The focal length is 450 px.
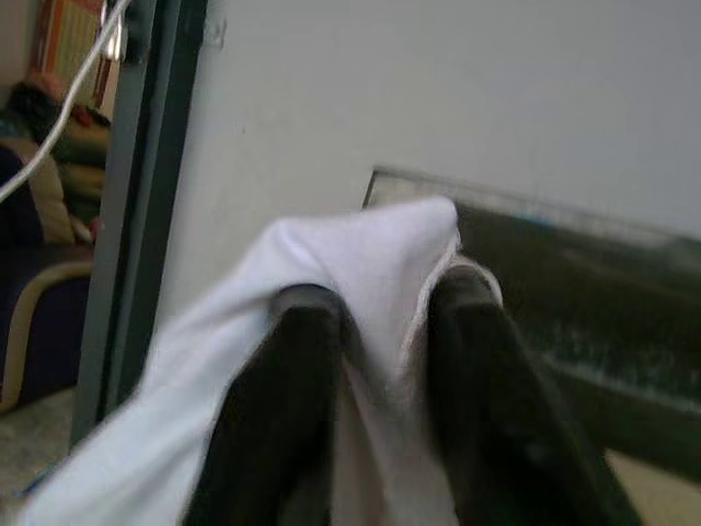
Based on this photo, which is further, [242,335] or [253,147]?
[253,147]

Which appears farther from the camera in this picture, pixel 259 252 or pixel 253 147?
pixel 253 147

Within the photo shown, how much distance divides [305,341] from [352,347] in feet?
0.04

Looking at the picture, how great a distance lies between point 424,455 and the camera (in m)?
0.08

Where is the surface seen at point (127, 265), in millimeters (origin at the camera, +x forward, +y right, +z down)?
(651, -328, 12)

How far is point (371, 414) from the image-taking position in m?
0.08

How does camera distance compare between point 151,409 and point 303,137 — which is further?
point 303,137

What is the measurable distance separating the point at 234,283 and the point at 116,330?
0.66 metres

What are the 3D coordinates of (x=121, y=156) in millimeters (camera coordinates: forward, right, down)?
(608, -316, -139)

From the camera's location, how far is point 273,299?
3.53 inches

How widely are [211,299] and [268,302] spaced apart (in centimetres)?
1.5

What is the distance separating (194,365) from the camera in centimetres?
9.7

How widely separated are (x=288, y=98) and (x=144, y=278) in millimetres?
338

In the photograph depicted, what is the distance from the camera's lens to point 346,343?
0.254 ft

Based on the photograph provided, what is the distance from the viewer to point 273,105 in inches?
22.70

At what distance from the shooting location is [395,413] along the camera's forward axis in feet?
0.26

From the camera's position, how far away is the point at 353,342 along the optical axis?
7.7 centimetres

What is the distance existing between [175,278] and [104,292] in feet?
0.34

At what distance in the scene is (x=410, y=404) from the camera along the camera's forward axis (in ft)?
0.26

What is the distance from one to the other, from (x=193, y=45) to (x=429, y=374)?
65.1 centimetres

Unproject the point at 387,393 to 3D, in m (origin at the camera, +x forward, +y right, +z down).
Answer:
(0.079, 0.006, 0.024)
